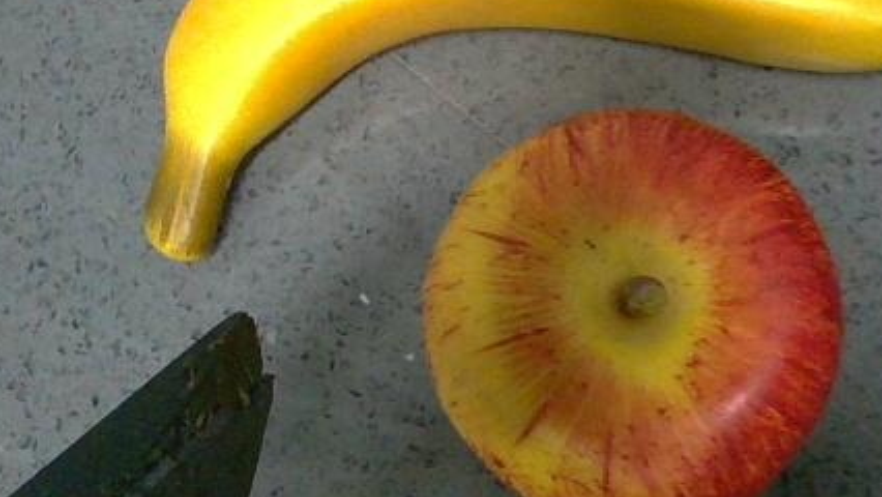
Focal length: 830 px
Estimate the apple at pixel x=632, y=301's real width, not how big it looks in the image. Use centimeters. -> The physical width of the apple at pixel x=632, y=301 comes out to 6.3cm.
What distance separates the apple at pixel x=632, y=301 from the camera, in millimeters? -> Looking through the camera, the apple at pixel x=632, y=301 is about 121mm away.
